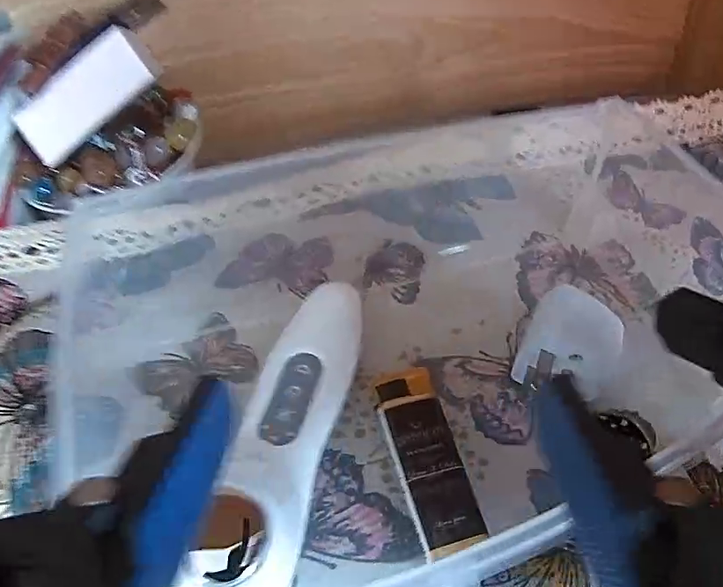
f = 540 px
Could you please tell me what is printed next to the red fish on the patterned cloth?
The cloth shows butterflies, not fish.
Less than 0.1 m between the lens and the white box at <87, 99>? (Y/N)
N.
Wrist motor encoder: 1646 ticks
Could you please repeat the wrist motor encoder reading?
1646 ticks
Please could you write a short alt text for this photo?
A gripper reaches over a clear plastic container holding a few small items on a patterned cloth.
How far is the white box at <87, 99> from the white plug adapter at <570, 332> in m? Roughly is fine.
Approximately 0.24 m.
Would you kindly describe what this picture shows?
Two blurry blue and black gripper fingers hover over a clear plastic tub holding a white handheld device with buttons, a small black and gold box and a white plug adapter, with a bowl of colourful small items behind it.
